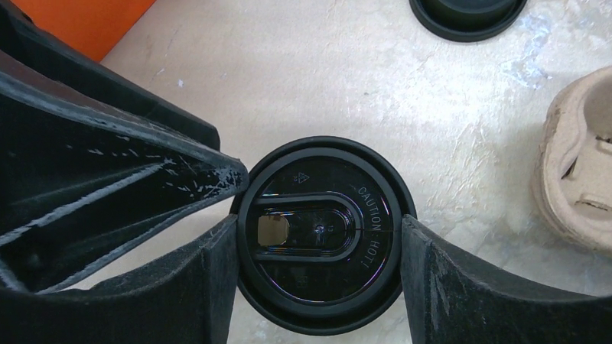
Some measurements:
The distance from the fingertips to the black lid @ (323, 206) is 1 centimeter.
